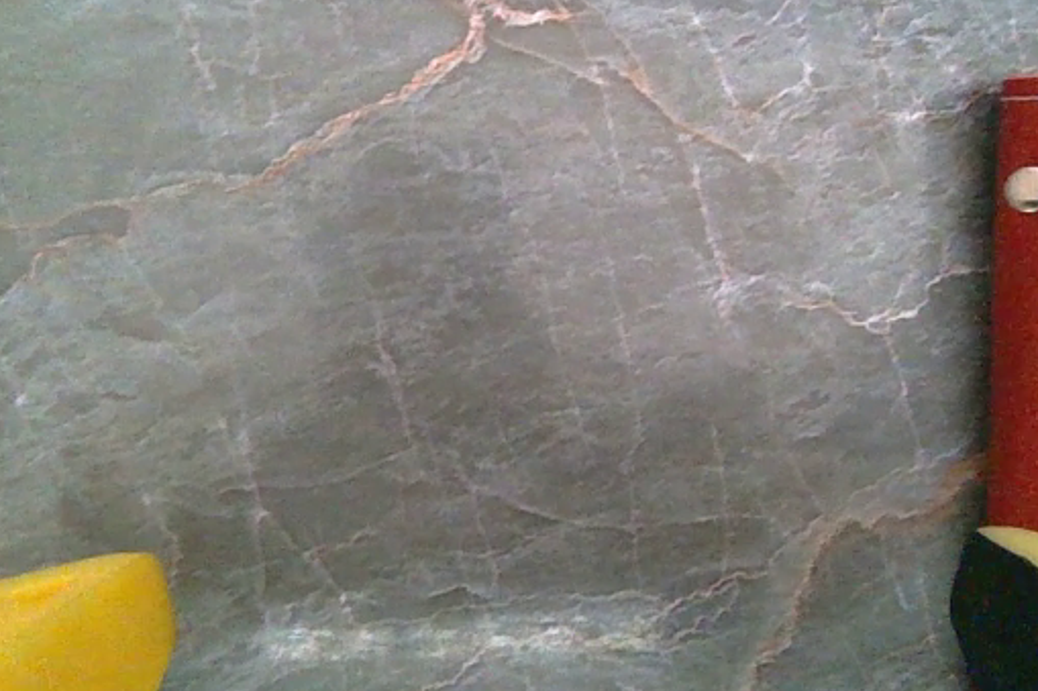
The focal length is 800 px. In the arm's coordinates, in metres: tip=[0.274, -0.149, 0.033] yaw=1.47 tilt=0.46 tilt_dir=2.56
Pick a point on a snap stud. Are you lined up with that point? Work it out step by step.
Snap stud: pixel (1028, 186)
Going straight down, the gripper lands at: (524, 506)
Error right in the picture ≈ 0.072 m
Error up in the picture ≈ 0.045 m
Picture right, in the arm's axes = (cos(yaw), sin(yaw)) = (cos(1.47), sin(1.47)) = (0.101, 0.995)
Picture up, in the arm's axes = (-sin(yaw), cos(yaw)) = (-0.995, 0.101)
Move = error right × picture right + error up × picture up = 0.072 × (0.101, 0.995) + 0.045 × (-0.995, 0.101) = (-0.038, 0.076) m
Goal = tip + move = (0.274, -0.149) + (-0.038, 0.076) = (0.236, -0.073) m
Distance to move = √((-0.038)² + 0.076²) = 0.085 m
Lined up (within 0.02 m)? 0.085 ≥ 0.02, so no
